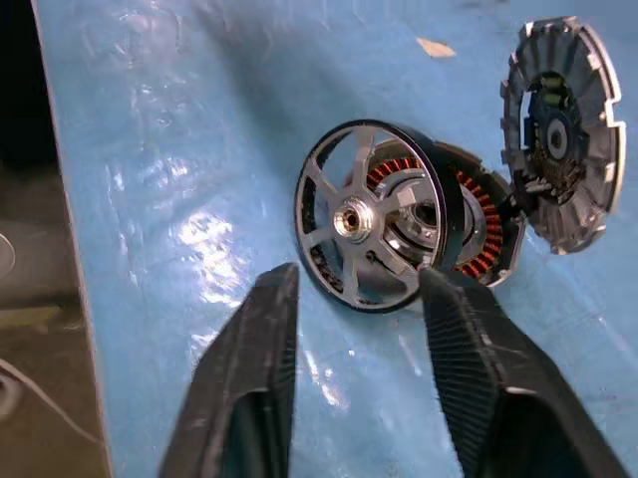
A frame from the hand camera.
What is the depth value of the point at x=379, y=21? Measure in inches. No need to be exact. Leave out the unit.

13

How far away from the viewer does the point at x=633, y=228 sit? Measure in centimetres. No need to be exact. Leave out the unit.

24

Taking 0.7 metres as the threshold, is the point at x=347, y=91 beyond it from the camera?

no

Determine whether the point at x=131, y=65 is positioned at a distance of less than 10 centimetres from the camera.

no

